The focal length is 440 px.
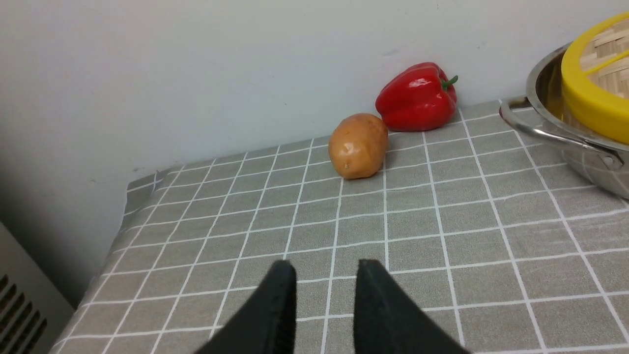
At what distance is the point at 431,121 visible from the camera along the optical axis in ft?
1.689

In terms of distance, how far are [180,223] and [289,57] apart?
23.9 centimetres

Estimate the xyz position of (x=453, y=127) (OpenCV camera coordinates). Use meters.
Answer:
(0.160, -0.065, 0.522)

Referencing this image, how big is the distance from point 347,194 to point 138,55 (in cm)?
32.3

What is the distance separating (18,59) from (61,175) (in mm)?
180

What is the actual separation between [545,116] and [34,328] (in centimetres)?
66.1

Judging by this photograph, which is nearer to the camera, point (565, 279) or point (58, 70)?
point (565, 279)

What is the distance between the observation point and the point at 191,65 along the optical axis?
0.563 metres

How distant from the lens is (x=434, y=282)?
0.339m

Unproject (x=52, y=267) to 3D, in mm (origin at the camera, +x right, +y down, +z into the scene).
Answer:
(-469, 150, 792)

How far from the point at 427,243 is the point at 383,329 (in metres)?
0.305

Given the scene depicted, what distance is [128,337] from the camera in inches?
14.83

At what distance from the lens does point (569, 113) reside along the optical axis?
1.234ft

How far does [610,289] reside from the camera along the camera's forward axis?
0.296m

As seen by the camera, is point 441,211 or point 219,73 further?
point 219,73

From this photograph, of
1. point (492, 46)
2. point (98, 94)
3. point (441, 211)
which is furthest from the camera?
point (98, 94)

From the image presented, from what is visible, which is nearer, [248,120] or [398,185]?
[398,185]

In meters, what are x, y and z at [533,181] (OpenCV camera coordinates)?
(0.197, -0.001, 0.405)

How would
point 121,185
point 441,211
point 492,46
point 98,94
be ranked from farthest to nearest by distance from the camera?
point 121,185
point 98,94
point 492,46
point 441,211

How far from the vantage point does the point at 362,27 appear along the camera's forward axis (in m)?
0.522

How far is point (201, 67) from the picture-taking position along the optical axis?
562mm

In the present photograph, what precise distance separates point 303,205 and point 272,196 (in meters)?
0.049

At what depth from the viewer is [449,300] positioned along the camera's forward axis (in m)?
0.322
